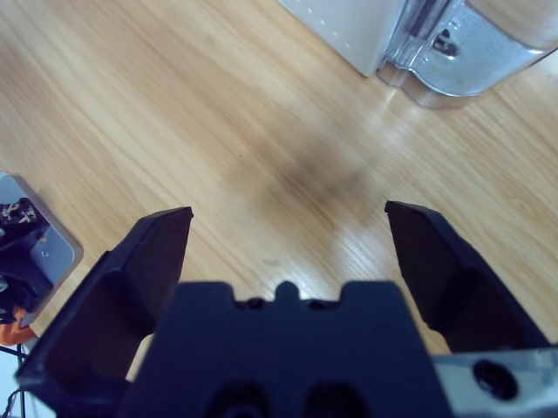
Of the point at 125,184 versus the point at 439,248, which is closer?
the point at 439,248

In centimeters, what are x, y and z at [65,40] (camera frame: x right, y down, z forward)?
(-19.8, -16.3, 22.4)

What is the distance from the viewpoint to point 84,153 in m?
0.23

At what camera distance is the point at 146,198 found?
22.3 cm

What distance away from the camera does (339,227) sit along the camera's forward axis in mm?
202

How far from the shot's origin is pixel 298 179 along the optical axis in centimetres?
20.4

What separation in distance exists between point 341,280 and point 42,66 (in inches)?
13.02

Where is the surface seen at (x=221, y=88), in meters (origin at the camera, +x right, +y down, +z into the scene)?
(-0.051, -0.107, 0.207)

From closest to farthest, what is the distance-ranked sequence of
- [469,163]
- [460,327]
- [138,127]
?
[460,327]
[469,163]
[138,127]

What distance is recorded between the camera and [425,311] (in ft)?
0.29

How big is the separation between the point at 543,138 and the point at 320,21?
17.7cm

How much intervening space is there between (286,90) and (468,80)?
11.9 centimetres

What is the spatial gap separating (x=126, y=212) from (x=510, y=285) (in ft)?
1.02

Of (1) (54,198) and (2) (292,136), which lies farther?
(1) (54,198)

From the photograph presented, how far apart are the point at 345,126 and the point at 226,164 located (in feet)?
0.32

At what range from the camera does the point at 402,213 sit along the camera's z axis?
10.9 cm

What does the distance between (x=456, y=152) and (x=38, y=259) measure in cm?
36.4

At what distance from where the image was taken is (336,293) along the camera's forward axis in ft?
0.68

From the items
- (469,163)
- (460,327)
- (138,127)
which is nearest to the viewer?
(460,327)

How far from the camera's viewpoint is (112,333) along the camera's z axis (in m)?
0.07

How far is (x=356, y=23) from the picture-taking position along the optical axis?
5.84 inches

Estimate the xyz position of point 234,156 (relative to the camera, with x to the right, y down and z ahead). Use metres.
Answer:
(-0.042, -0.053, 0.210)

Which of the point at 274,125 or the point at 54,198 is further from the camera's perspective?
the point at 54,198
